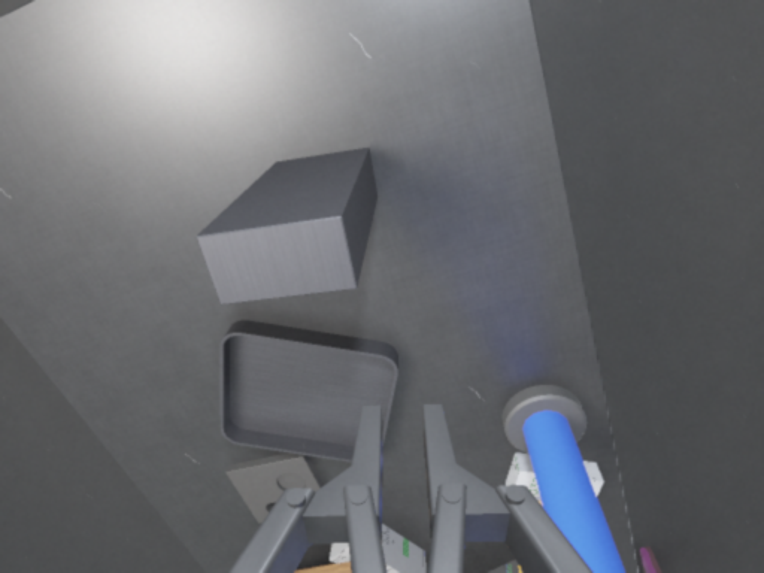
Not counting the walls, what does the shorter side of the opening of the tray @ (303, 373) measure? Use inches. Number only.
6.1
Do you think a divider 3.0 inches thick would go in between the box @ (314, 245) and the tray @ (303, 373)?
Yes
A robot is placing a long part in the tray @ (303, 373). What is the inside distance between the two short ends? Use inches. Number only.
7.2
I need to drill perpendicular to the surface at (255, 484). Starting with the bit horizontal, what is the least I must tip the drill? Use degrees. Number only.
90
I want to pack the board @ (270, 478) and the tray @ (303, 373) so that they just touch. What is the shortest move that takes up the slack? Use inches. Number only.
0.7
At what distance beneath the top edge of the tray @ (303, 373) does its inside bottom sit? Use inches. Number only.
0.9
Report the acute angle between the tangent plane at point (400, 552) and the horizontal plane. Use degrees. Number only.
90
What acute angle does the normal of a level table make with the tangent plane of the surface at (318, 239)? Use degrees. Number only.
90
